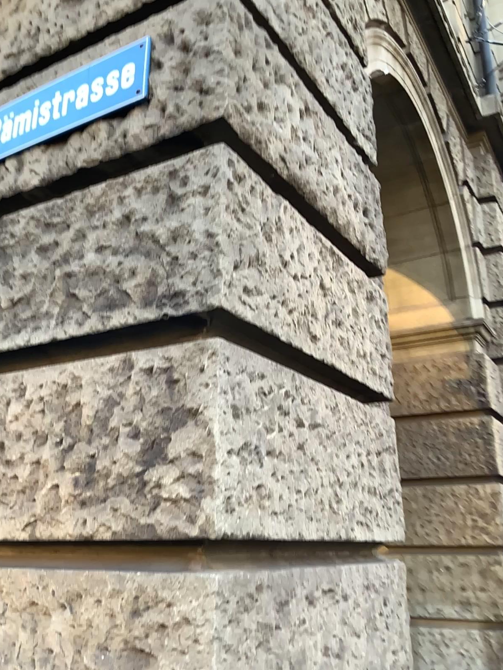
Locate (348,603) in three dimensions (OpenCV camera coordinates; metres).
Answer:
(0.27, 0.75, 1.88)

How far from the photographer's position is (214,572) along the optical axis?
142 centimetres

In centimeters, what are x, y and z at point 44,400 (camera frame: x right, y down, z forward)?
(-54, 17, 173)

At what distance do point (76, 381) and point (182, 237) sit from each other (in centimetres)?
46

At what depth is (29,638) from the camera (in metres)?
1.56

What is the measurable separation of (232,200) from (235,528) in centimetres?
80

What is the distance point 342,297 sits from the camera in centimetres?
224

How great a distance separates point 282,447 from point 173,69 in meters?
1.06

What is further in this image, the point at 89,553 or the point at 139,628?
the point at 89,553

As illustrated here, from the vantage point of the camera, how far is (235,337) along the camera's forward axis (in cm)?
170

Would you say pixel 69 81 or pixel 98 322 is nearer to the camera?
pixel 98 322

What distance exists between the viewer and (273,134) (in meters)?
1.93

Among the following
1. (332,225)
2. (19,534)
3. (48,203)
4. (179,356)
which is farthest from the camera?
(332,225)

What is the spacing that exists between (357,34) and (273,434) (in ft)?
7.05

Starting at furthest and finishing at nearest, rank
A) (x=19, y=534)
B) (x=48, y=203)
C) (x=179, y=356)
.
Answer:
(x=48, y=203) → (x=19, y=534) → (x=179, y=356)

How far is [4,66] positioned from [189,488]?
1.69 metres

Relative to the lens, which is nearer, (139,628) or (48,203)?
(139,628)

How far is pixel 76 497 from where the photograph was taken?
1586 mm

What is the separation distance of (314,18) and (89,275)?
1.40 m

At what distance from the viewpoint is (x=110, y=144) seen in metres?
1.87

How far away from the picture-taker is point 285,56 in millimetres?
2152

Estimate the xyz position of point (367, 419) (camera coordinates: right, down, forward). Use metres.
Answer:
(0.39, 0.28, 2.27)

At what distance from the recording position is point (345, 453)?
205 centimetres
